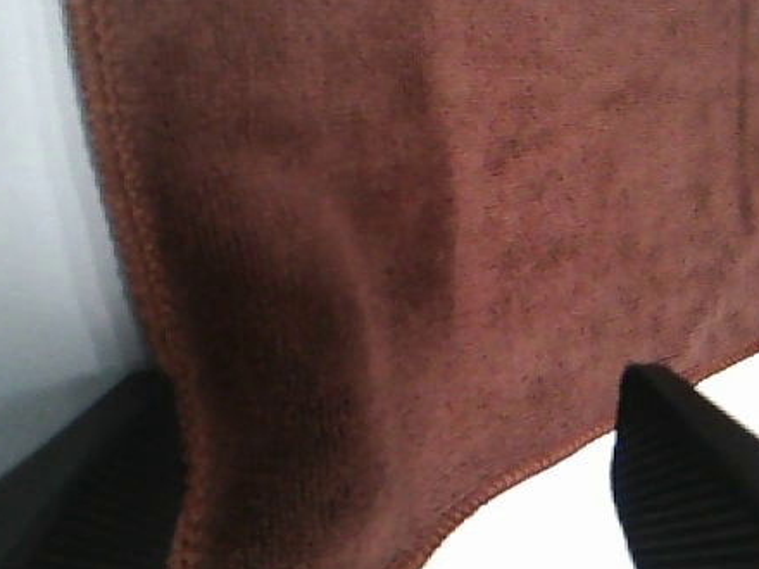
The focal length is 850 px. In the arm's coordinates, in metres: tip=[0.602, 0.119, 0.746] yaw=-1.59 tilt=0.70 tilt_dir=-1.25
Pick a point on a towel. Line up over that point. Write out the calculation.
Towel: at (499, 125)
Going straight down, the gripper lands at: (313, 391)
Gap right in the image ~ 0.049 m
Gap up in the image ~ 0.042 m
Image right, in the arm's axes = (cos(yaw), sin(yaw)) = (cos(-1.59), sin(-1.59)) = (-0.019, -1.000)
Image up, in the arm's axes = (-sin(yaw), cos(yaw)) = (1.000, -0.019)
Move = gap right * image right + gap up * image up = 0.049 * (-0.019, -1.000) + 0.042 * (1.000, -0.019) = (0.041, -0.050) m
Goal = tip + move = (0.602, 0.119) + (0.041, -0.050) = (0.643, 0.069) m
Length of the move = sqrt(0.041**2 + (-0.050)**2) = 0.065 m
Lined up already (within 0.02 m)? 0.065 >= 0.02, so no
